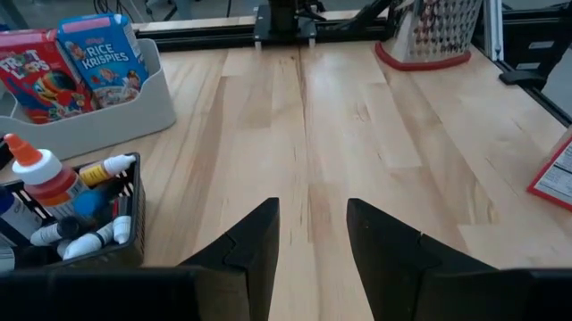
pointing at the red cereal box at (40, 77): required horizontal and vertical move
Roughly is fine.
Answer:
0.31 m left, then 0.04 m up
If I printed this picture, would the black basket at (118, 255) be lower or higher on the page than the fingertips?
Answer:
lower
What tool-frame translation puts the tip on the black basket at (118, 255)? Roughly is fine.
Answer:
0.15 m left, then 0.09 m down, then 0.09 m forward
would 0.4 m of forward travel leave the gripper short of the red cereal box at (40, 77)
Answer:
no
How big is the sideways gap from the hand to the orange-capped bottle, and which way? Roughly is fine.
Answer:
0.20 m left
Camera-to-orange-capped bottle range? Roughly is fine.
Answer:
0.23 m
